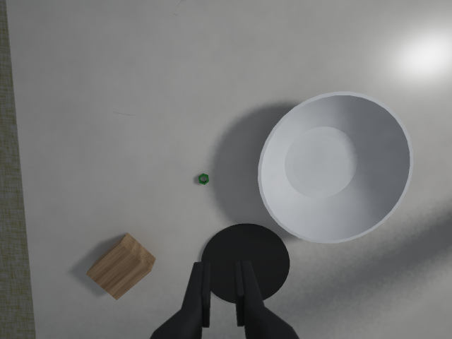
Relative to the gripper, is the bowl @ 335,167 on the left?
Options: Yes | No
No
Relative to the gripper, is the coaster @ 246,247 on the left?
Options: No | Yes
No
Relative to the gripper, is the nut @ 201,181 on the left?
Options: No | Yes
Yes
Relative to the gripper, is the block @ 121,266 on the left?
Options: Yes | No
Yes
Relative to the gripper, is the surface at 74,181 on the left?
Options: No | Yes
Yes
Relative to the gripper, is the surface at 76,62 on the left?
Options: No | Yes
Yes
